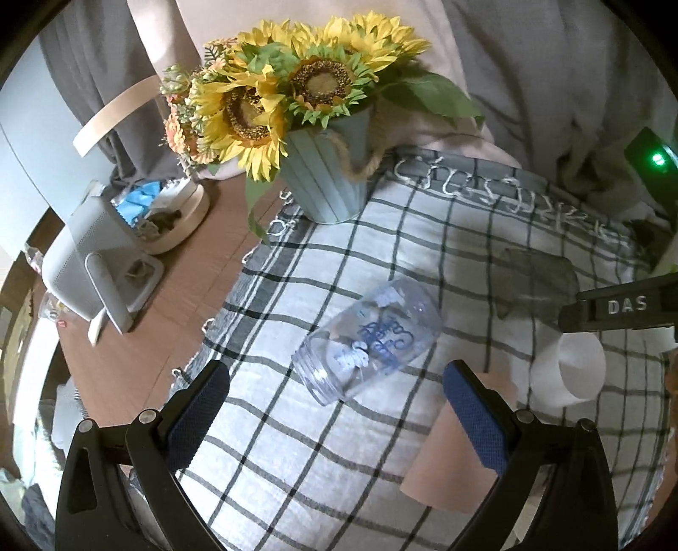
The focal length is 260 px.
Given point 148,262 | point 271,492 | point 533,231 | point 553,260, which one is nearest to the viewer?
point 271,492

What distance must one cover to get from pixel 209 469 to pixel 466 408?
26.4 centimetres

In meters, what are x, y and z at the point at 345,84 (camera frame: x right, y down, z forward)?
(0.007, -0.141, 0.140)

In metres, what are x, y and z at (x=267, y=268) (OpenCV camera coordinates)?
(-0.089, -0.026, 0.329)

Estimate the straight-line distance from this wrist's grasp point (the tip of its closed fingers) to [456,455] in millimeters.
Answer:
112

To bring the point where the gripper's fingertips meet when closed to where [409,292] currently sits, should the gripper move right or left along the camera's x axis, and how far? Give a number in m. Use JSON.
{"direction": "right", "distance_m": 0.059}

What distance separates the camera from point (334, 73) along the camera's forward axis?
0.139 metres

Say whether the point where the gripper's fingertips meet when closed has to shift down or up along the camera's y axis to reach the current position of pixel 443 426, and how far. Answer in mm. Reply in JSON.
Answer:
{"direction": "down", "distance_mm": 66}

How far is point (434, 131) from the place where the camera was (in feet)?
1.034

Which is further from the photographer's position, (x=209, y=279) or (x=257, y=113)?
(x=209, y=279)

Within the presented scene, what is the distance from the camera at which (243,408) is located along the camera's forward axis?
0.778ft

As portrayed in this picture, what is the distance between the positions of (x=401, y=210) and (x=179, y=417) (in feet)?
1.137

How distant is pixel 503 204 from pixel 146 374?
1.876 ft

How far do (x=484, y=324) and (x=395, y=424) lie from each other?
137 millimetres

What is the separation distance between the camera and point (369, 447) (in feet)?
0.657

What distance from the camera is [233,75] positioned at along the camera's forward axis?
0.133m

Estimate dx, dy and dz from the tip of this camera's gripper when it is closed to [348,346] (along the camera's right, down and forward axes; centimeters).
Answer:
(0.9, 0.8, 5.8)

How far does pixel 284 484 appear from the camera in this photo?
0.624 ft

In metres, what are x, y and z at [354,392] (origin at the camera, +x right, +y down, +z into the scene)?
(0.015, 0.086, 0.201)

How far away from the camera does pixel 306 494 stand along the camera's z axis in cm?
18.2

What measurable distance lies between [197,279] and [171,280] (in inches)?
2.37

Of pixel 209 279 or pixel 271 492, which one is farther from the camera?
pixel 209 279

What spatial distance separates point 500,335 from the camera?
0.229 m

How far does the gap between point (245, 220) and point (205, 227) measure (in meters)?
0.086

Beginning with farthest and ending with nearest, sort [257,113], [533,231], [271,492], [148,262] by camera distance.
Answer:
1. [148,262]
2. [533,231]
3. [271,492]
4. [257,113]

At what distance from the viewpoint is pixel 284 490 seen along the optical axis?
0.187 metres

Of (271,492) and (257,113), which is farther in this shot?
(271,492)
